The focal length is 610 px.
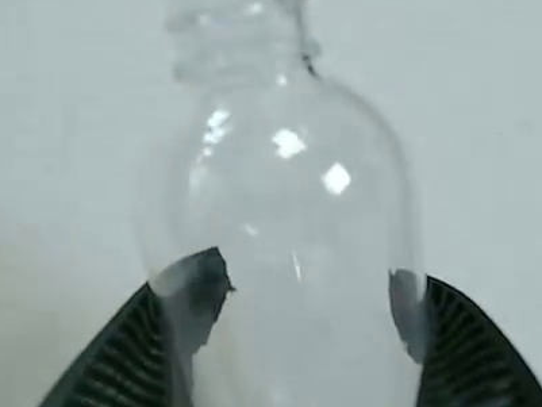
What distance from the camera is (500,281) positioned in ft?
0.68

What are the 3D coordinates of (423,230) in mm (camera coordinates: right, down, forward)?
(53, 9, 208)

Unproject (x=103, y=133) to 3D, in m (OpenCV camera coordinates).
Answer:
(-0.053, -0.023, 0.202)

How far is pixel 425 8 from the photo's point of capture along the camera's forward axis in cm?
23.8

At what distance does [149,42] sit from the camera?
0.21 m

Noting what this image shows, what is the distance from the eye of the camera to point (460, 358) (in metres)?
0.10

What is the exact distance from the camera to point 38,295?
18.5cm

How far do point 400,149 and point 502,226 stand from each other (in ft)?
0.15

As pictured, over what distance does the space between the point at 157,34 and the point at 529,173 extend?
0.14 m

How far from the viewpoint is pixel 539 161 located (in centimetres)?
22.4

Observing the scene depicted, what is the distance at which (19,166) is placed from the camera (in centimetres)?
19.4

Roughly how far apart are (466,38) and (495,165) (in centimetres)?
5.4

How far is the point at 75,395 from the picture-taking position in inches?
3.77

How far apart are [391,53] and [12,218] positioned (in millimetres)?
142

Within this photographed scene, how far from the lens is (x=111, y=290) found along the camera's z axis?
188 millimetres

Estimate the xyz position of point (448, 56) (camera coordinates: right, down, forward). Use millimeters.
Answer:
(69, -58, 232)

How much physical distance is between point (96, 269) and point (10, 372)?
35 millimetres

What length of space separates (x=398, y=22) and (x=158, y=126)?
0.10m
